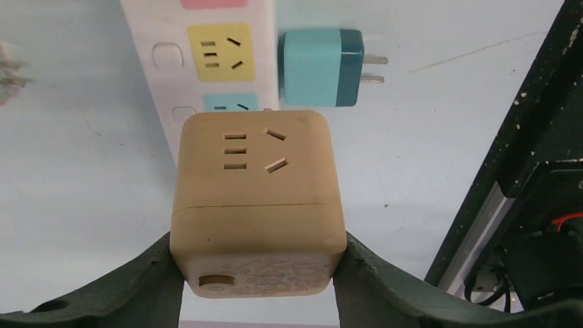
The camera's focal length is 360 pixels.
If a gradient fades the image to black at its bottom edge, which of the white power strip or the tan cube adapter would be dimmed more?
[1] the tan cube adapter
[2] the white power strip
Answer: 1
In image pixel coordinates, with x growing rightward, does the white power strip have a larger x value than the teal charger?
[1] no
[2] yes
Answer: 1
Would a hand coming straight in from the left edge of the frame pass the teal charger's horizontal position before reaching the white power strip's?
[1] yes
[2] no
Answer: 2
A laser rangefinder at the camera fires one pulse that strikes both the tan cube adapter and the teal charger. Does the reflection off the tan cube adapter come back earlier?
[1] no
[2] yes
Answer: 2
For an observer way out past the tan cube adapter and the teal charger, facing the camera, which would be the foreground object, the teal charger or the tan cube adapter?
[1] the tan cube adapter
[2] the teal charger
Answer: 2
